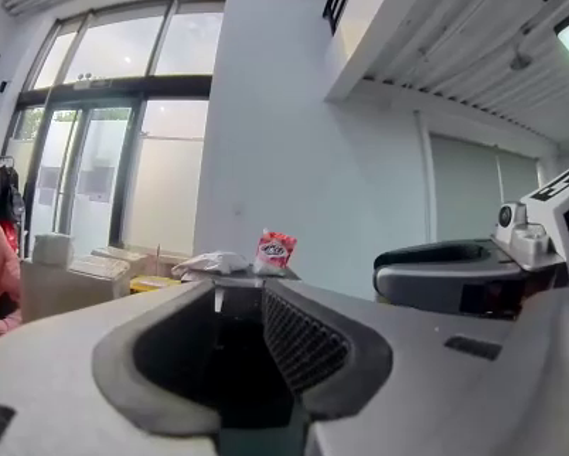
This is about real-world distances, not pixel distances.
**Question:** distance pixel 99,85 and pixel 337,155
A rough figure will do. Tell me briefly.
**Answer:** Best guess: 3.1 meters.

**Question:** Is pixel 337,155 less than 4 meters from the camera? (yes/no)
**Answer:** Yes

**Question:** camera to pixel 372,244 distance pls
A rough figure will do. Tell me briefly.
**Answer:** Estimated at 2.1 meters.

**Question:** Where along the depth axis is pixel 136,82, counting from the camera? A rough figure will do. Tell me briefly.
**Answer:** Maybe 1.8 meters.

**Question:** Pixel 136,82 and pixel 88,34: distance? A rough figure will do. Tell me briefly.
**Answer:** 1.8 meters or so.

**Question:** Give me the range from the camera to pixel 128,172. A rough figure will do. Tell me briefly.
**Answer:** Its depth is about 1.9 meters.

**Question:** What's the distance from my viewpoint to pixel 355,167? A rough figure will do. Tell me briefly.
**Answer:** 2.0 meters.

